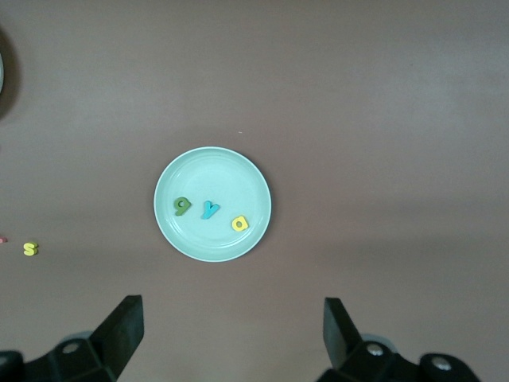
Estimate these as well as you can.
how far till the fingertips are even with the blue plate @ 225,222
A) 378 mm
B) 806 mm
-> A) 378 mm
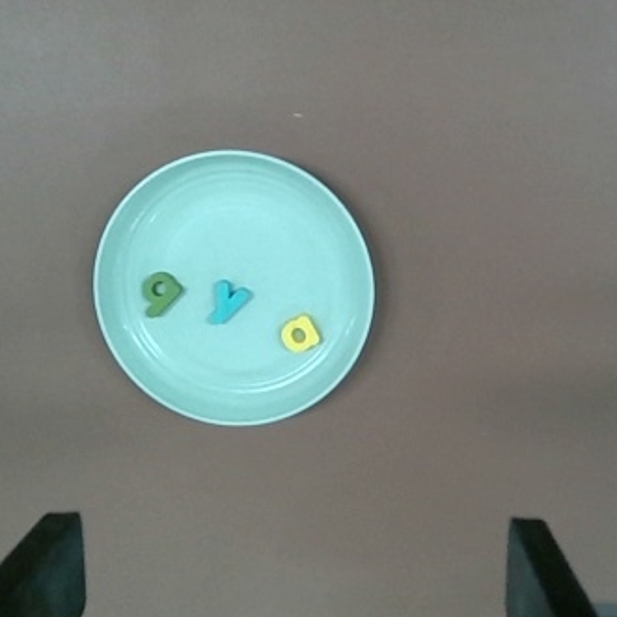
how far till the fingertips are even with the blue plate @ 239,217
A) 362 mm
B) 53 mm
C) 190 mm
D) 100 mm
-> A) 362 mm
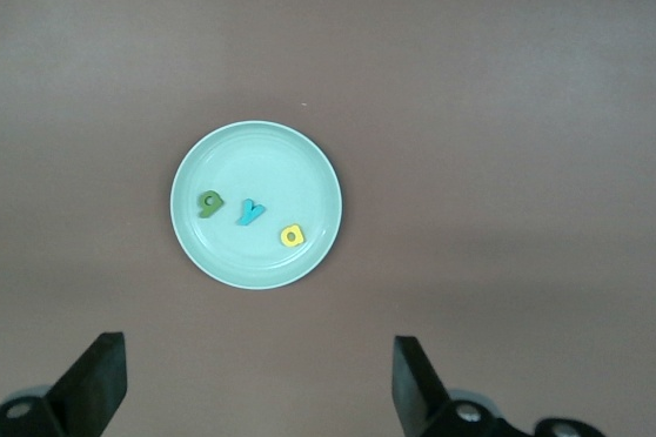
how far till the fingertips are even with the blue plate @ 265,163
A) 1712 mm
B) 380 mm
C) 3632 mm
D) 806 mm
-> B) 380 mm
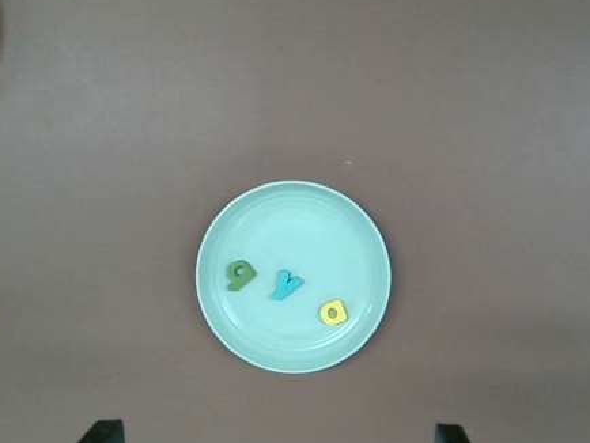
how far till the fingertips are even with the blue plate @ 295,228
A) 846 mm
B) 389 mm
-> B) 389 mm
